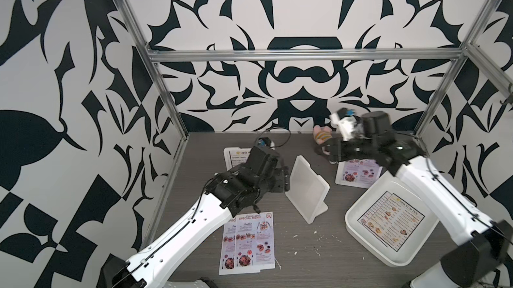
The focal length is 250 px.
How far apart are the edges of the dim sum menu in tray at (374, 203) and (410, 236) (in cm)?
16.8
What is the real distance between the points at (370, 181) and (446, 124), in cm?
42.1
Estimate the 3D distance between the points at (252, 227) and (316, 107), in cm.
61.1
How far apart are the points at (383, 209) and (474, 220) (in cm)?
52.8
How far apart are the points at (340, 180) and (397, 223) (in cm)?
26.7
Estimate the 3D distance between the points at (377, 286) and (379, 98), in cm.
77.7
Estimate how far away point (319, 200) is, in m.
0.830
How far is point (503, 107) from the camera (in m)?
0.783
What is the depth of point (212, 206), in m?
0.466
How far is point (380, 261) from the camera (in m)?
0.830
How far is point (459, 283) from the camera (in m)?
0.479
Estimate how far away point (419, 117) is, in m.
1.206
